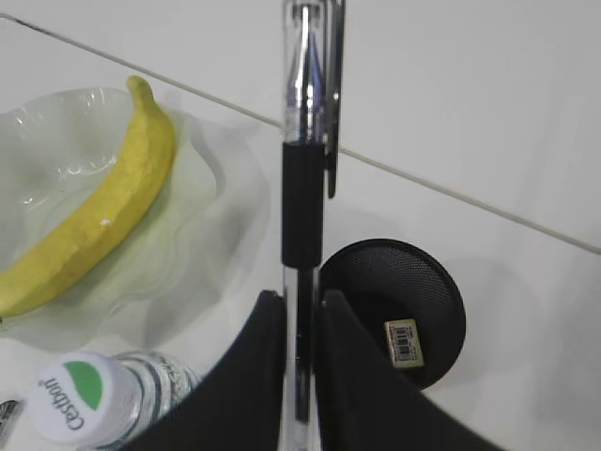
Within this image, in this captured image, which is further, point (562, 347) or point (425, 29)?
point (425, 29)

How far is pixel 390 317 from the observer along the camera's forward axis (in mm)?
339

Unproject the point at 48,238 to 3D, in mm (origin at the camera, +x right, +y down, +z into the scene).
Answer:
(-190, 23, 348)

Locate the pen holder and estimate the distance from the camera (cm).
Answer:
[424,283], 28.1 cm

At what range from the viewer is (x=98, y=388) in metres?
0.17

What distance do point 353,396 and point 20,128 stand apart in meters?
0.41

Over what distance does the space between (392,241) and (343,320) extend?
17.3 centimetres

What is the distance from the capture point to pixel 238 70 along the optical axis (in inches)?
18.74

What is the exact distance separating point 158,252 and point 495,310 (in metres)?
0.27

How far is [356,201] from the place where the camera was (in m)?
0.40

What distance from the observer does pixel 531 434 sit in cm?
30.7

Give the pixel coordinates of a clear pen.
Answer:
[302, 188]

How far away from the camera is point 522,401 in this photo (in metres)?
0.32

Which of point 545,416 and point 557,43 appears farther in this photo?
point 557,43

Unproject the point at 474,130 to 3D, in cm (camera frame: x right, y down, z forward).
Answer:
(15.8, -7.1, 42.4)

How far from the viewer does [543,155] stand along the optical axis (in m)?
0.41

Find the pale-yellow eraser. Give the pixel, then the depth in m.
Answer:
[403, 341], 0.323 m

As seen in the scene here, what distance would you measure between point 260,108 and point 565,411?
34.9 centimetres

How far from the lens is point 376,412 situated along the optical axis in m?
0.07

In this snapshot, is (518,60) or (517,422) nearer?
(517,422)
